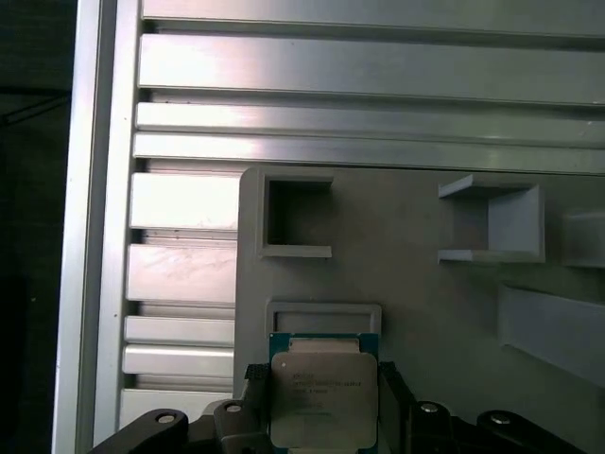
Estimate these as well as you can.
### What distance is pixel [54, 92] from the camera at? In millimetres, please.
931 millimetres

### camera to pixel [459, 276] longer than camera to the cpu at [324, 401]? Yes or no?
yes

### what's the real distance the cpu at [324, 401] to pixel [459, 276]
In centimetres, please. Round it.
10 centimetres

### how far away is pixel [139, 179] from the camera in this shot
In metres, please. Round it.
0.21 metres

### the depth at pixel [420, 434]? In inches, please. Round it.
4 inches

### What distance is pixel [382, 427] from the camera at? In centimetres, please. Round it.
14 centimetres

